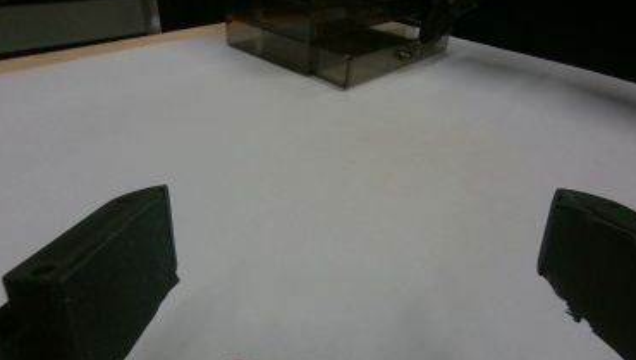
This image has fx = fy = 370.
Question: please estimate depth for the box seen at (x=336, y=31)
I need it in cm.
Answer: 40.3 cm.

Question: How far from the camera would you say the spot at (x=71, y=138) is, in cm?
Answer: Maybe 26.3 cm.

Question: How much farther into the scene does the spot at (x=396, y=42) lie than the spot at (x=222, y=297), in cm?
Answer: Around 34.1 cm, I think.

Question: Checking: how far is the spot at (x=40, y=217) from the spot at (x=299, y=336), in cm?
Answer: ~15.3 cm

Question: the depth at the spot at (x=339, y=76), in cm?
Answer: Looks like 38.1 cm.

